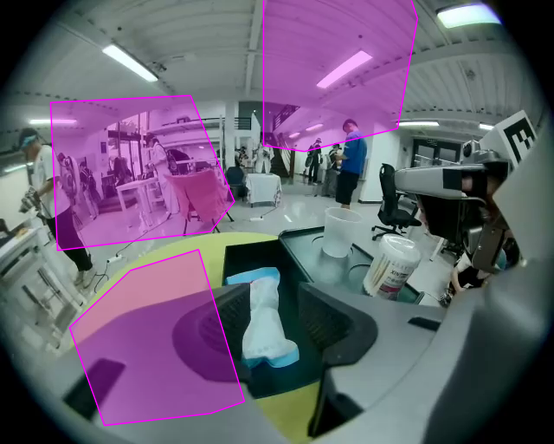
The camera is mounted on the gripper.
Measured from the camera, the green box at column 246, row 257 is 0.28 metres away.
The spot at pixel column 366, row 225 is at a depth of 2.29 metres.
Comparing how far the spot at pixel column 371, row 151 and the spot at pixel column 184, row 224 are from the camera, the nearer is the spot at pixel column 184, row 224.
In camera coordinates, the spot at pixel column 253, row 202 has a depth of 2.85 metres.
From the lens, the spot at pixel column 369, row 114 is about 2.85 metres away.
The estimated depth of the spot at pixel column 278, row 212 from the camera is 2.69 metres.
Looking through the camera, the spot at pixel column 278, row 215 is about 2.56 metres away.
